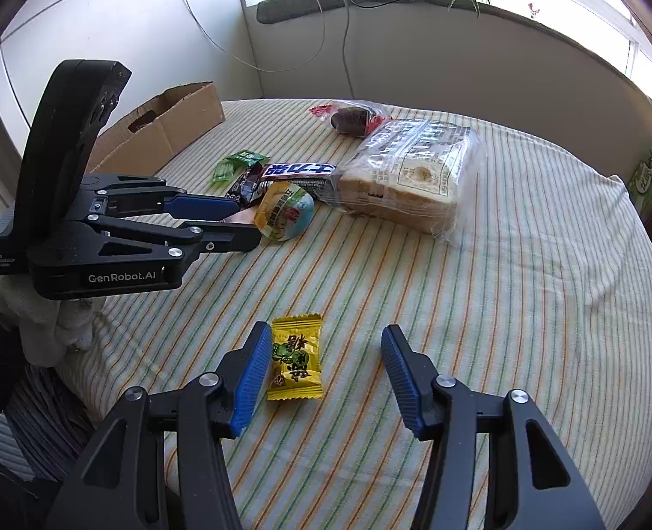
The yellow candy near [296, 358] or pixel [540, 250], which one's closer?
The yellow candy near [296, 358], I think.
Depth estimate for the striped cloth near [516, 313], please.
Close to 12.3 cm.
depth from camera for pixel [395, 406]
Its depth is about 10.8 cm.
